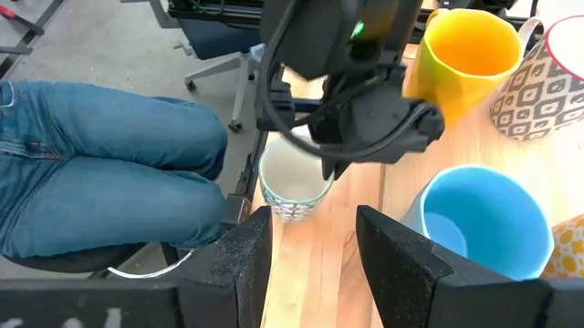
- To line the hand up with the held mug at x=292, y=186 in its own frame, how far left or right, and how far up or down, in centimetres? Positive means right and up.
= [-0.7, -8.7]
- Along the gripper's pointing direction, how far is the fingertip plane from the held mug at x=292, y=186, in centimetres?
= 22.1
